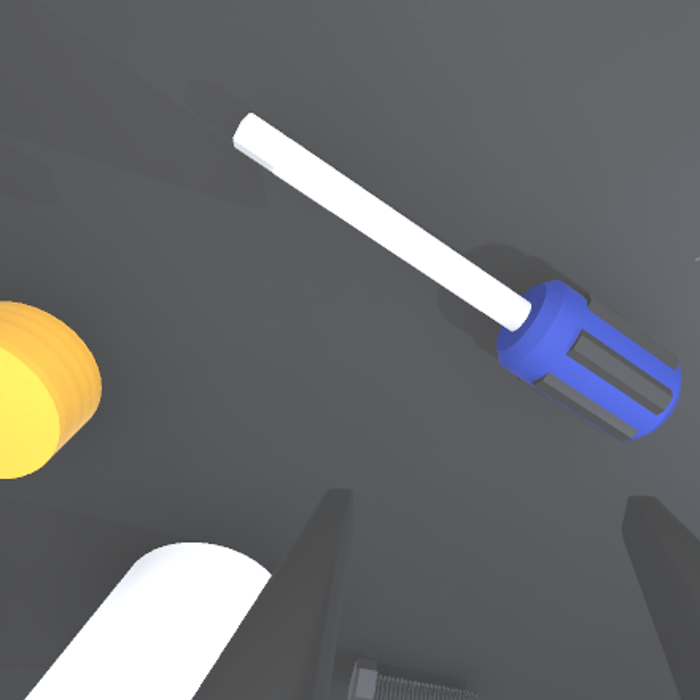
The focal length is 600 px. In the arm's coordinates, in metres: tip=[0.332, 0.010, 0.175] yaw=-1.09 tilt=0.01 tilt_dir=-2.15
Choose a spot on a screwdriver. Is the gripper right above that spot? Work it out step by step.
Screwdriver: at (538, 328)
Going straight down, the gripper lands at: (460, 316)
Error right in the image: about 0.016 m
Error up in the image: about 0.007 m
Image right, in the arm's axes = (cos(yaw), sin(yaw)) = (cos(-1.09), sin(-1.09)) = (0.462, -0.887)
Image up, in the arm's axes = (-sin(yaw), cos(yaw)) = (0.887, 0.462)
Move = error right * image right + error up * image up = 0.016 * (0.462, -0.887) + 0.007 * (0.887, 0.462) = (0.014, -0.011) m
Goal = tip + move = (0.332, 0.010) + (0.014, -0.011) = (0.346, -0.001) m
Length of the move = sqrt(0.014^2 + (-0.011)^2) = 0.018 m
Lined up (within 0.02 m)? 0.018 < 0.02, so yes
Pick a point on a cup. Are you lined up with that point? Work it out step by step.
Cup: at (134, 661)
Going straight down, the gripper lands at: (460, 316)
Error right in the image: about -0.081 m
Error up in the image: about -0.075 m
Image right, in the arm's axes = (cos(yaw), sin(yaw)) = (cos(-1.09), sin(-1.09)) = (0.462, -0.887)
Image up, in the arm's axes = (-sin(yaw), cos(yaw)) = (0.887, 0.462)
Move = error right * image right + error up * image up = -0.081 * (0.462, -0.887) + (-0.075) * (0.887, 0.462) = (-0.104, 0.037) m
Goal = tip + move = (0.332, 0.010) + (-0.104, 0.037) = (0.228, 0.047) m
Length of the move = sqrt((-0.104)^2 + 0.037^2) = 0.110 m
Lined up (within 0.02 m)? 0.110 >= 0.02, so no
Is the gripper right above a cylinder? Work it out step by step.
Cylinder: at (0, 388)
Going straight down, the gripper lands at: (460, 316)
Error right in the image: about -0.114 m
Error up in the image: about -0.013 m
Image right, in the arm's axes = (cos(yaw), sin(yaw)) = (cos(-1.09), sin(-1.09)) = (0.462, -0.887)
Image up, in the arm's axes = (-sin(yaw), cos(yaw)) = (0.887, 0.462)
Move = error right * image right + error up * image up = -0.114 * (0.462, -0.887) + (-0.013) * (0.887, 0.462) = (-0.064, 0.095) m
Goal = tip + move = (0.332, 0.010) + (-0.064, 0.095) = (0.268, 0.105) m
Length of the move = sqrt((-0.064)^2 + 0.095^2) = 0.115 m
Lined up (within 0.02 m)? 0.115 >= 0.02, so no
